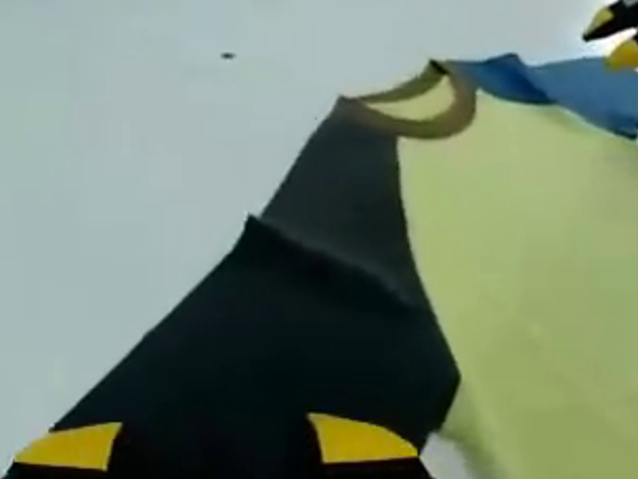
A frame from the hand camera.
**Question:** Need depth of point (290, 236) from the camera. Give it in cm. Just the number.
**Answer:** 21.9

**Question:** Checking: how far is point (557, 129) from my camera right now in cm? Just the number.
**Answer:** 33.5

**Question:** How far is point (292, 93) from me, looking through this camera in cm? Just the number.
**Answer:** 31.0

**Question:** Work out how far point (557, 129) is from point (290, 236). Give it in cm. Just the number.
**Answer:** 26.5

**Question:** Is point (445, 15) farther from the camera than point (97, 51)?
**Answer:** Yes.

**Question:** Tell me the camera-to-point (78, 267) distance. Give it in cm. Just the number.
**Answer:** 19.3

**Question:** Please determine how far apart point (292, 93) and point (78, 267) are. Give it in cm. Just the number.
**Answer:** 19.3

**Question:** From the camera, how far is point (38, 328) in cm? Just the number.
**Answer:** 17.0

